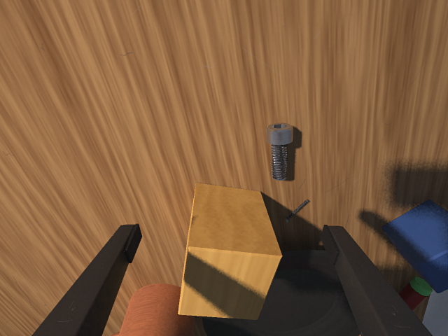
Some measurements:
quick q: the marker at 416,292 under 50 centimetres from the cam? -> yes
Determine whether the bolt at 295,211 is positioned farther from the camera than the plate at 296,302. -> no
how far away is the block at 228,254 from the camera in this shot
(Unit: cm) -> approx. 13.5 centimetres
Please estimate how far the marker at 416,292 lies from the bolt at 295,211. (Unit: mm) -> approx. 171 millimetres
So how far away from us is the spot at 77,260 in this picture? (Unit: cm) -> approx. 22.8 centimetres
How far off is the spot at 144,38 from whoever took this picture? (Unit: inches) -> approx. 5.9 inches
